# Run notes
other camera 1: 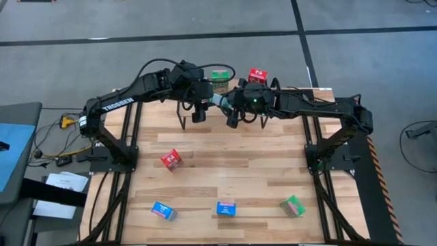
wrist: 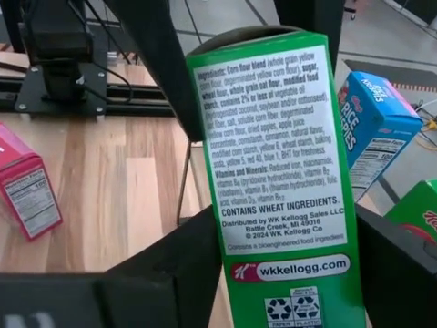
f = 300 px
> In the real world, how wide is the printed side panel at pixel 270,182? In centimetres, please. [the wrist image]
3.6 centimetres
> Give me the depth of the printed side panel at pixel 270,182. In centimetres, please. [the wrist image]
8.4 centimetres
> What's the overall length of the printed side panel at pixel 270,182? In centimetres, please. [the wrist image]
5.6 centimetres
